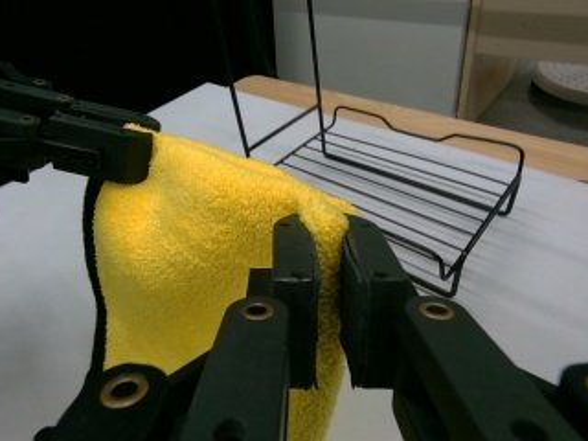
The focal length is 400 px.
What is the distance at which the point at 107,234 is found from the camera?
16.7 centimetres

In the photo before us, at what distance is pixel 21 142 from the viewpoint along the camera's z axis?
0.15 meters

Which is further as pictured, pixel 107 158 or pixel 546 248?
pixel 546 248

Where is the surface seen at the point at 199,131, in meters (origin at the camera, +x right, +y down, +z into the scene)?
(-0.129, -0.122, 0.542)

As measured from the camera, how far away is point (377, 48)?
1551 millimetres

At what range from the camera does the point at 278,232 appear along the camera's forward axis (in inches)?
3.94

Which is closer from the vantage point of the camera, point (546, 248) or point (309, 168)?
point (546, 248)

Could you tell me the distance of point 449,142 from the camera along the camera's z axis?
1.543 ft

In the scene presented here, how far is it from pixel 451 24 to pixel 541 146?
108.8 cm

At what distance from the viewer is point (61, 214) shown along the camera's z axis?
43.6cm

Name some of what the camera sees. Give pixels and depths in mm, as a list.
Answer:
- basket (410, 184): 394 mm
- cloth (192, 248): 146 mm

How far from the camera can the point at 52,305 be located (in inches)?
13.14

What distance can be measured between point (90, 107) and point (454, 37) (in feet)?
4.75

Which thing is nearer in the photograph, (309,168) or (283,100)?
(309,168)

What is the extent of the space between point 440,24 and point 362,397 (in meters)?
1.43

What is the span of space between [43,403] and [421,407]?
0.952ft

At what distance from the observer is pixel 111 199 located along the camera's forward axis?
0.17 meters

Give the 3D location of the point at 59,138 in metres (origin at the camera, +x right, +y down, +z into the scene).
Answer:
(-0.096, -0.033, 0.160)
